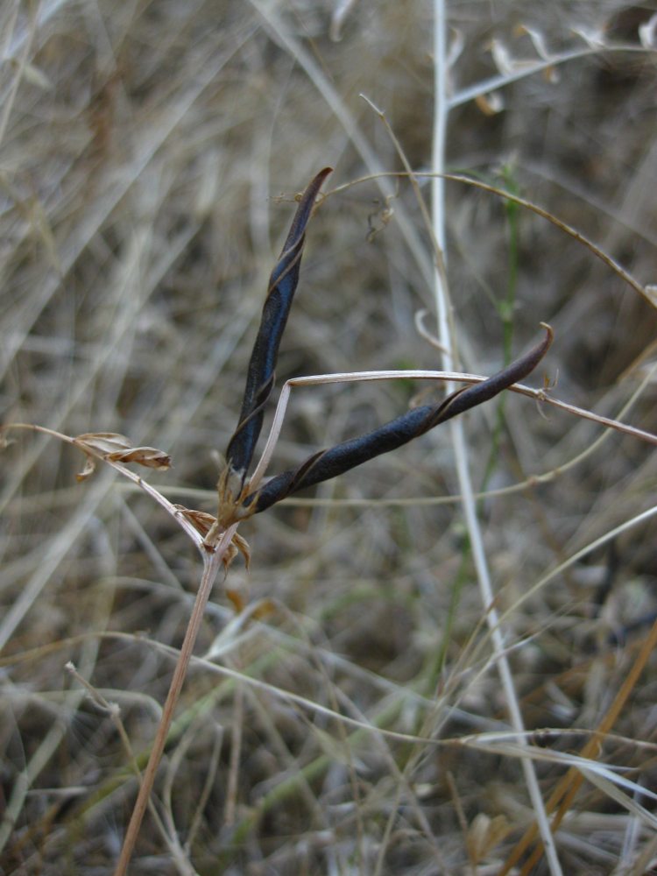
Query: Less than 200 millimeters from the camera: is that where the brown dried leaf near x=142, y=457 is? (yes/no)
Result: Yes
Query: For this image, determine the depth of the dark seed pod near x=271, y=335. (Unit: millimeters) Answer in a sentence.
Result: The dark seed pod near x=271, y=335 appears at a camera distance of 110 millimeters.
Query: I want to know how far the spot at x=249, y=490 is from the camera. (Unit: millimeters) Answer in a sentence.
Result: In camera coordinates, the spot at x=249, y=490 has a depth of 108 millimeters.
Query: Tell me how far into the scene the spot at x=236, y=455 sits, measured from the camera. (Unit: millimeters) Answer in a sentence.
Result: The camera is separated from the spot at x=236, y=455 by 109 millimeters.
Query: How far into the scene is the spot at x=245, y=503, counting from the camera? (Unit: millimeters) Answer in a sentence.
Result: From the viewpoint of this photo, the spot at x=245, y=503 is 110 millimeters away.
Query: what is distance between the dark seed pod near x=271, y=335 and the brown dried leaf near x=142, y=457
(Unit: millimeters) Answer in a sentence.
Result: The straight-line distance between the dark seed pod near x=271, y=335 and the brown dried leaf near x=142, y=457 is 21 millimeters.
